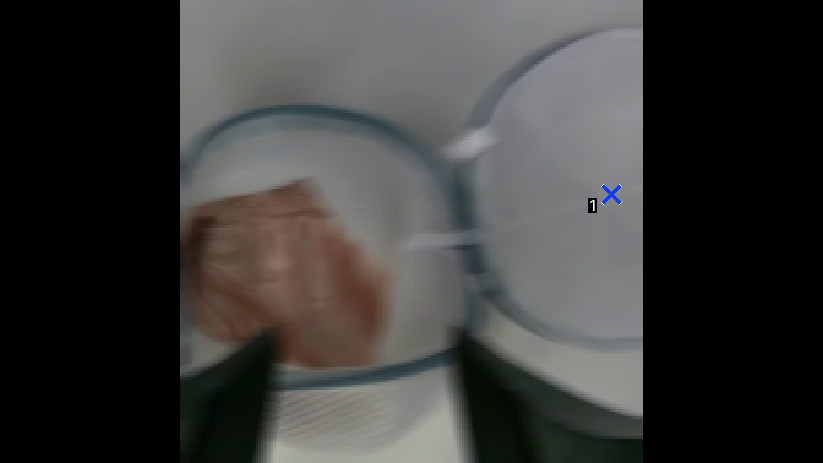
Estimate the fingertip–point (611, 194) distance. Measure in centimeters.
Approx. 17.8 cm

